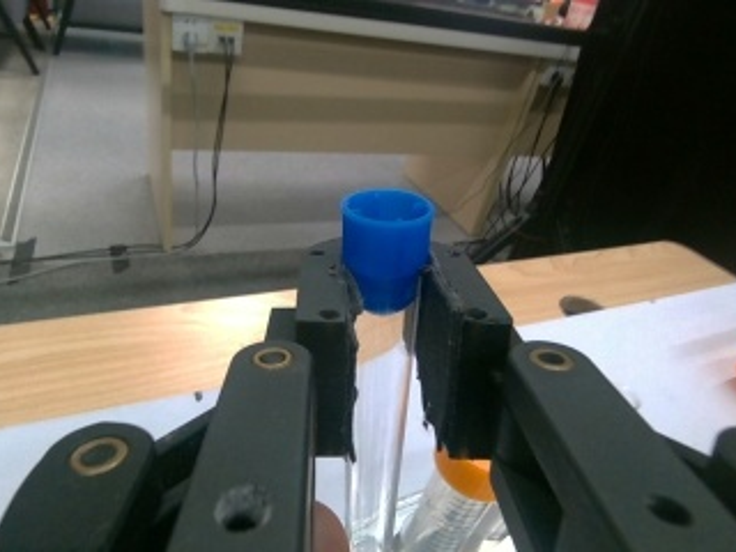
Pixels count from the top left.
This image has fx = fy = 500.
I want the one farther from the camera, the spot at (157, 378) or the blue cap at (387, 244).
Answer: The more distant is the spot at (157, 378).
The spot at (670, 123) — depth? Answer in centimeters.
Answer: It's roughly 125.2 cm from the lens.
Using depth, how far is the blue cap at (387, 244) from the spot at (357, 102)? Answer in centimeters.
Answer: ~150.1 cm
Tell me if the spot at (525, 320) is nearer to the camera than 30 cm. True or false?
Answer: false
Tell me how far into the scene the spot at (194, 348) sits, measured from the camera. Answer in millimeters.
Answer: 323 mm or so.
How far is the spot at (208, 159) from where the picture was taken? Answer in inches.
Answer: That's 64.3 in.
